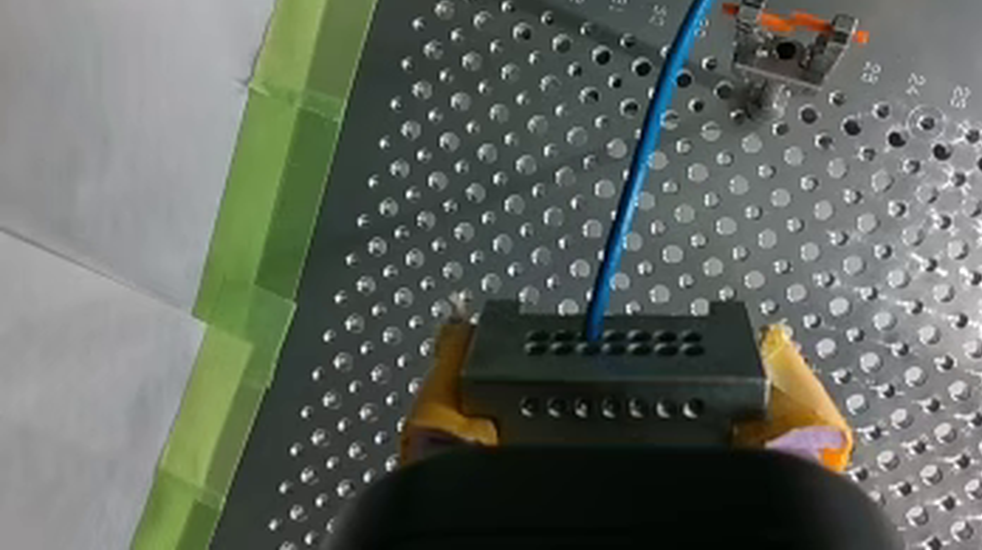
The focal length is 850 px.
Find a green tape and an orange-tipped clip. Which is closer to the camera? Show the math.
Green tape: pixel (306, 69), depth ≈ 42.1 cm
Orange-tipped clip: pixel (774, 21), depth ≈ 23.2 cm
Comparison: 23.2 < 42.1
Answer: orange-tipped clip
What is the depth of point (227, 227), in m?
0.429
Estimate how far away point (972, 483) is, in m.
0.384
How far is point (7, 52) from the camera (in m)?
0.447
